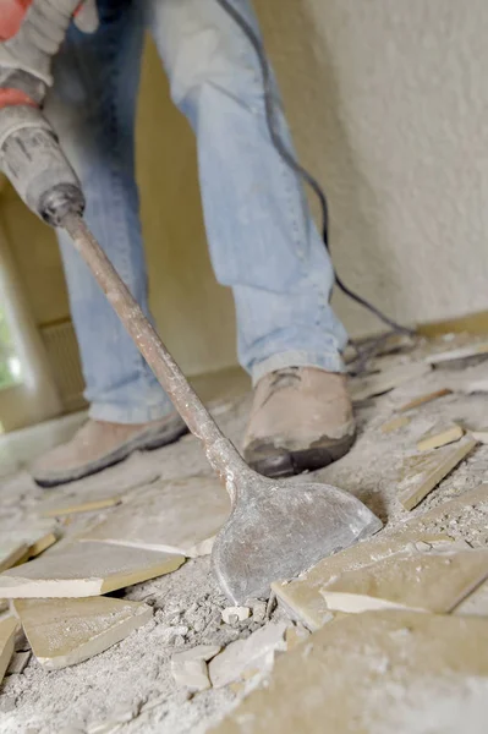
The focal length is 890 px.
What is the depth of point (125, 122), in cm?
141.4
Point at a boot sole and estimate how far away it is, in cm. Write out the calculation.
Pixel: (111, 458)
Edges: (39, 486), (187, 428)
Span in pixels = sqrt((187 - 39)**2 + (486 - 428)**2) = 159 px
Physical span ~ 23.6 cm
Depth = focal length * physical span / span in pixels = 890 * 23.6 / 159 = 132.1 cm
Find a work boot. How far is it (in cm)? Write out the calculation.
Pixel: (103, 448)
Edges: (32, 472), (182, 421)
Span in pixels = sqrt((182 - 32)**2 + (472 - 421)**2) = 158 px
Physical span ~ 23.8 cm
Depth = focal length * physical span / span in pixels = 890 * 23.8 / 158 = 134.1 cm
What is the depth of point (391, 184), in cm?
162.7
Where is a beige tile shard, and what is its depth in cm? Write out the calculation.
Pixel: (339, 565)
Edges: (284, 606), (442, 533)
Span in pixels = sqrt((442 - 284)**2 + (606 - 533)**2) = 174 px
Physical span ~ 14.7 cm
Depth = focal length * physical span / span in pixels = 890 * 14.7 / 174 = 75.2 cm
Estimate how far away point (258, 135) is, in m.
1.11
